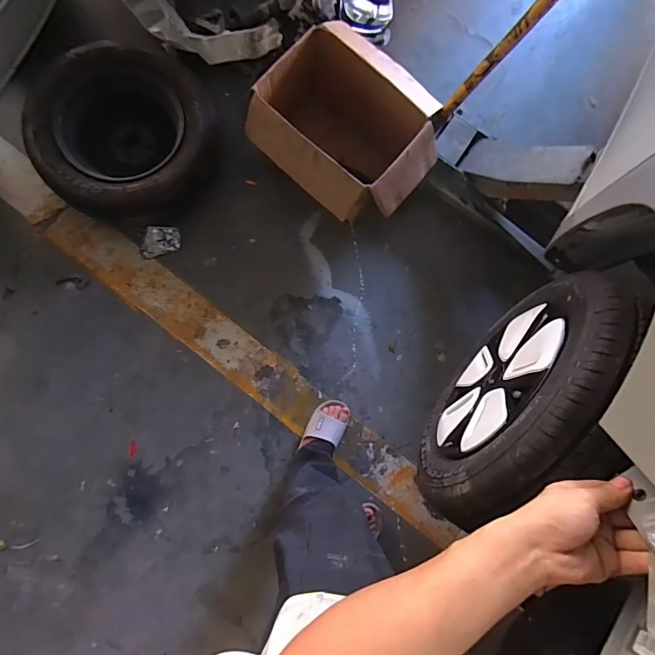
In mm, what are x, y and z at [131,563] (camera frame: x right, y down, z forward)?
(-545, 657, 1125)

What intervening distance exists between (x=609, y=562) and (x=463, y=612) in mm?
141

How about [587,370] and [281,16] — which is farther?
[281,16]

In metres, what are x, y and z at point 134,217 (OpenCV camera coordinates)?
(-0.547, -0.311, 1.143)

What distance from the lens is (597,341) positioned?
55.9 centimetres

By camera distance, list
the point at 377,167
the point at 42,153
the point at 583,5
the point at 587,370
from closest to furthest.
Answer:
the point at 587,370 → the point at 42,153 → the point at 377,167 → the point at 583,5

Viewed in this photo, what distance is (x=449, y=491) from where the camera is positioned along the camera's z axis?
65.8 centimetres

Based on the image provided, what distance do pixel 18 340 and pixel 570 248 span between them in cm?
140.5

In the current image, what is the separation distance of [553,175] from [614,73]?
79.6 cm

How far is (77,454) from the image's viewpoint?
1124 millimetres

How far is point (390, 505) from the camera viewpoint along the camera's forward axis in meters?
1.20

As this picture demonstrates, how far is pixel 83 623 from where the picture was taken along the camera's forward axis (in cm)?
108.5

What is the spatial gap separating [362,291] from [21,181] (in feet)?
3.48

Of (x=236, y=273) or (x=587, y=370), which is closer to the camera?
(x=587, y=370)

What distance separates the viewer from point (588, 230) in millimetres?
796

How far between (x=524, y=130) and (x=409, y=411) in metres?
1.00

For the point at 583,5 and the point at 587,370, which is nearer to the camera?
the point at 587,370

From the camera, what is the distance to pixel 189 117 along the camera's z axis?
112.0 centimetres

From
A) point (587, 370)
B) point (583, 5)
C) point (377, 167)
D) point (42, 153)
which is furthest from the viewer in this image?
point (583, 5)

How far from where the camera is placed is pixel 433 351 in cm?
127.2

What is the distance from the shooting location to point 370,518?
116.8 centimetres

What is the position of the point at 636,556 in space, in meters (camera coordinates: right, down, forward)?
(0.263, 0.195, 0.344)

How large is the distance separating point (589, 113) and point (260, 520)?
68.29 inches
